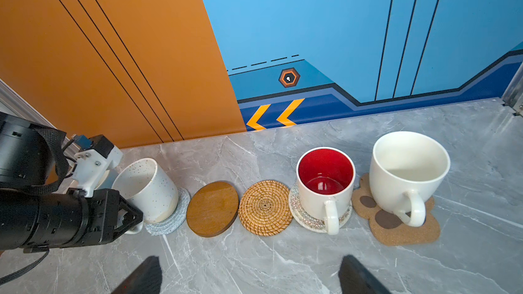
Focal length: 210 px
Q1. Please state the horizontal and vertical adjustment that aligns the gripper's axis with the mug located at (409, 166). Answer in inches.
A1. 9.4 to the right, 3.0 down

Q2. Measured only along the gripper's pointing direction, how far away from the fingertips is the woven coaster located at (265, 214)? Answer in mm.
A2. 227

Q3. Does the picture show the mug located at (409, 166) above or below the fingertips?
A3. Above

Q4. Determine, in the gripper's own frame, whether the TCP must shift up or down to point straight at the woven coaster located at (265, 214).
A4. down

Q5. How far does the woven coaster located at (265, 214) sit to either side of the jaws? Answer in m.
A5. 0.026 to the right

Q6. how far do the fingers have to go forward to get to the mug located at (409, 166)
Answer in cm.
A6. 20.1

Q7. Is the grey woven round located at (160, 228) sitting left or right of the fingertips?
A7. left

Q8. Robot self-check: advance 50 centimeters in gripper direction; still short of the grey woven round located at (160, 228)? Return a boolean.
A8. False

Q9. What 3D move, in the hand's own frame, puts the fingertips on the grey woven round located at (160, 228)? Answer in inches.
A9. 7.2 to the left, 9.3 down, 9.6 forward

